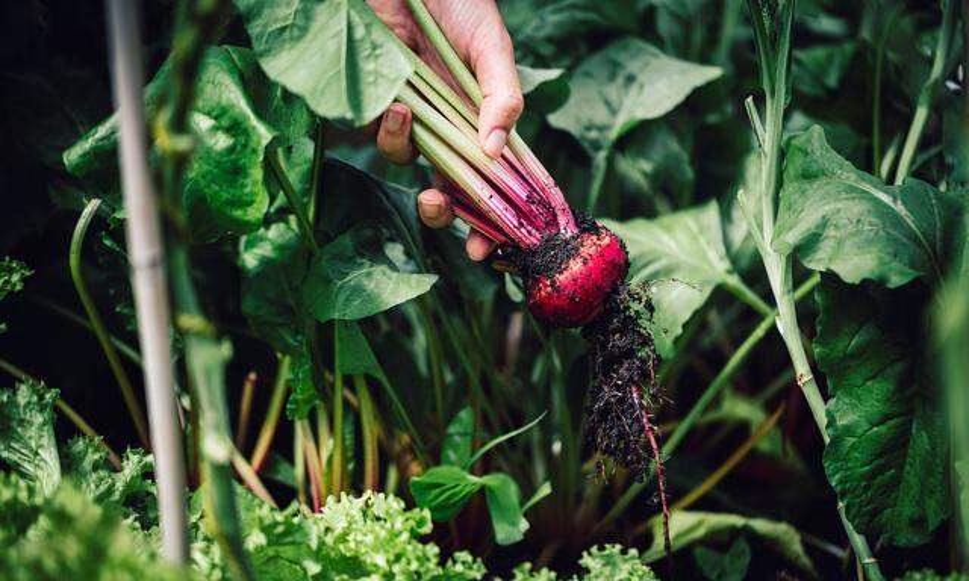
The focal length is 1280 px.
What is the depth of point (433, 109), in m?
0.652
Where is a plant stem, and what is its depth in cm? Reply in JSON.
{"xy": [99, 323], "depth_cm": 65.6}
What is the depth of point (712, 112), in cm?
85.0
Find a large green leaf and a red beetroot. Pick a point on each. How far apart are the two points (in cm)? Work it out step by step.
Large green leaf: at (881, 413), depth ≈ 60.5 cm
Red beetroot: at (579, 279), depth ≈ 62.6 cm
Gap across the image ≈ 15.5 cm
Depth gap = 62.6 − 60.5 = 2.1 cm
Straight-line distance = √(gap across the image² + depth gap²) = √(15.5² + 2.1²) = 15.6 cm
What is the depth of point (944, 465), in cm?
60.7
